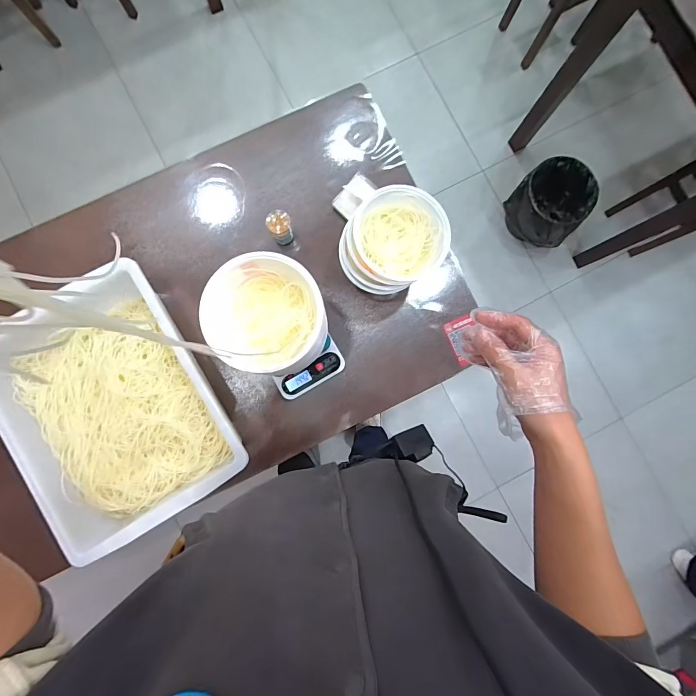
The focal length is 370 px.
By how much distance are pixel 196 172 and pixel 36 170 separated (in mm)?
1096

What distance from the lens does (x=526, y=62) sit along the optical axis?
1586mm

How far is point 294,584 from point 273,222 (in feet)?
2.063

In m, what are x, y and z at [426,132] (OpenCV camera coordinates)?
(0.351, -0.963, 1.642)

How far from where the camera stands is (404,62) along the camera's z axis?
1.604 metres

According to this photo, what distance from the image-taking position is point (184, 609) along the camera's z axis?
29.6 centimetres

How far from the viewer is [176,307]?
2.577 ft

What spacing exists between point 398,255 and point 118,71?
1.618m

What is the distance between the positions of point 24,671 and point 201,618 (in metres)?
0.107

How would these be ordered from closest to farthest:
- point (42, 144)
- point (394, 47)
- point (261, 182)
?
1. point (261, 182)
2. point (42, 144)
3. point (394, 47)

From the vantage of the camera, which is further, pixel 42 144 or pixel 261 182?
pixel 42 144

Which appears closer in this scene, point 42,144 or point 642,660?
point 642,660

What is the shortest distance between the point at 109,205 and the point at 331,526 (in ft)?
2.604

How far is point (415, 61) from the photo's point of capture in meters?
1.596

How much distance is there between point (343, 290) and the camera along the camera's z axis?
78.9 cm

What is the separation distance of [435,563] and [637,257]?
163.8 centimetres

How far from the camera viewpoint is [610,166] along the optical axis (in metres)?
1.582

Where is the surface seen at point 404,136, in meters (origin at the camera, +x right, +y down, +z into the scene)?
(0.260, -0.967, 1.682)

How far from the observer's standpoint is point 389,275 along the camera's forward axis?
662 mm

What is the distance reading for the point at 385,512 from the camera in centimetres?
43.0

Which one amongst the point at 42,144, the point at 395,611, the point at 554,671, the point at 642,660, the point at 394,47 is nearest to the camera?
the point at 554,671

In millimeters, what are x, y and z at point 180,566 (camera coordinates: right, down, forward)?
(-160, 209, 352)

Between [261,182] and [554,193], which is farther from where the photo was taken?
[554,193]
